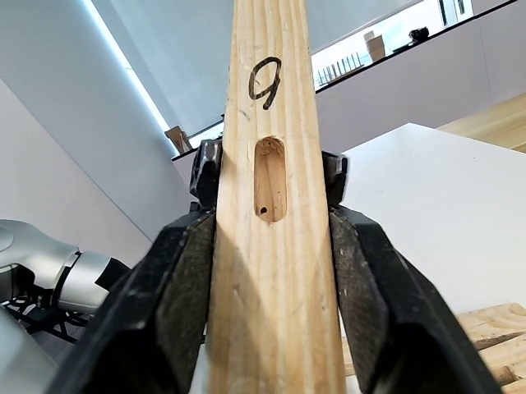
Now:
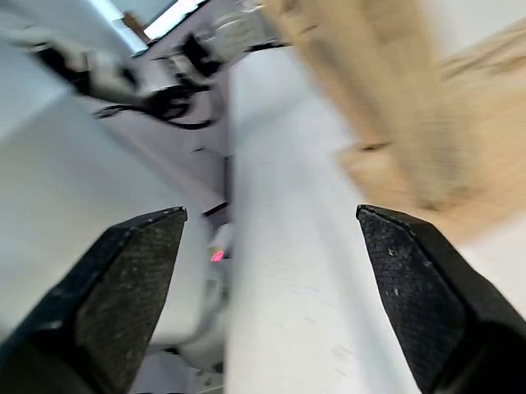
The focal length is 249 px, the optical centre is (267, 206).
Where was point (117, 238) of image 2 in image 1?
on the gripper
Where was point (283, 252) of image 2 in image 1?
out of view
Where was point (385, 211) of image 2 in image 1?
on the gripper
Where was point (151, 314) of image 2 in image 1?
on the gripper
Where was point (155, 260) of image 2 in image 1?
on the gripper
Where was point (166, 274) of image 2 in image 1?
on the gripper
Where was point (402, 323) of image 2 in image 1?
on the gripper
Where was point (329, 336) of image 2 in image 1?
out of view
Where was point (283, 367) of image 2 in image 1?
out of view
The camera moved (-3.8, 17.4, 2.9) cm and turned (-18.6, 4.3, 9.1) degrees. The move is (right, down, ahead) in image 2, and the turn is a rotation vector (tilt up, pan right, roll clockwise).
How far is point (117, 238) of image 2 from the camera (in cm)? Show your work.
In image 1: it moves with the camera, so can't triangulate
Depth ≈ 6.4 cm
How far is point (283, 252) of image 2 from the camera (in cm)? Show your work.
In image 1: out of view, so can't triangulate
Depth ≈ 26.6 cm
